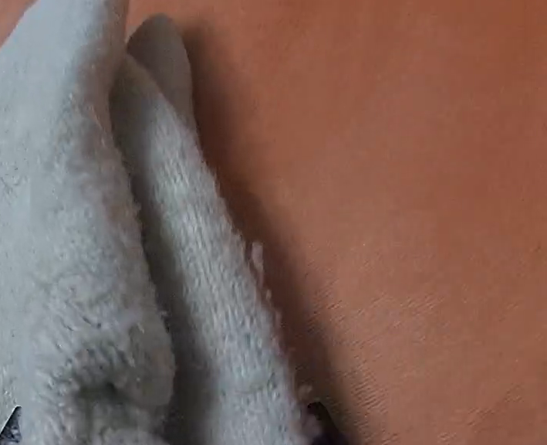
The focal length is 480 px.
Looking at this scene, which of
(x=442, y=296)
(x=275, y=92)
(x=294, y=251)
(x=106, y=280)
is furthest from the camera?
(x=275, y=92)

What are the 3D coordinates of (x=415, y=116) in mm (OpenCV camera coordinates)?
(46, -35, 148)

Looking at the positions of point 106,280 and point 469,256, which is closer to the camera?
point 106,280

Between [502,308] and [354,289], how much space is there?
43mm

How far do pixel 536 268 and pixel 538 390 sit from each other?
0.031 meters

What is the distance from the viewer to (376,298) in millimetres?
132

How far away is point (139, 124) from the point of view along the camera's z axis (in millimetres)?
143

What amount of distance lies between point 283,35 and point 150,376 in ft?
0.487

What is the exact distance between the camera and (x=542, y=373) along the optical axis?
104 mm

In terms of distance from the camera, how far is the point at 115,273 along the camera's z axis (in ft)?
0.333

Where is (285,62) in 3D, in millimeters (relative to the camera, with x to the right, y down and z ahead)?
(7, -63, 183)

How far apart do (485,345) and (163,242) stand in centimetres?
8.9

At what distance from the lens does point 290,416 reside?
10.0cm

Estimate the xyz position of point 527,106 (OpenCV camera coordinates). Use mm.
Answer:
(80, -38, 131)

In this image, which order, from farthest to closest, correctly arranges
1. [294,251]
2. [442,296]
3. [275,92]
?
1. [275,92]
2. [294,251]
3. [442,296]

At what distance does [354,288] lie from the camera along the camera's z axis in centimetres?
13.7

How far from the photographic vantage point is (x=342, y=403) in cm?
12.4

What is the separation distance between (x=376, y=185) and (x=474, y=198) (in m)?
0.031

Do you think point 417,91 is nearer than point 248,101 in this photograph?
Yes

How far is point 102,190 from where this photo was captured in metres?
0.114

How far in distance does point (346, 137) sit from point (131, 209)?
0.251 feet

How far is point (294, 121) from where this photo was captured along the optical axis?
6.69 inches

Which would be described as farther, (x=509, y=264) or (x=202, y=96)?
(x=202, y=96)
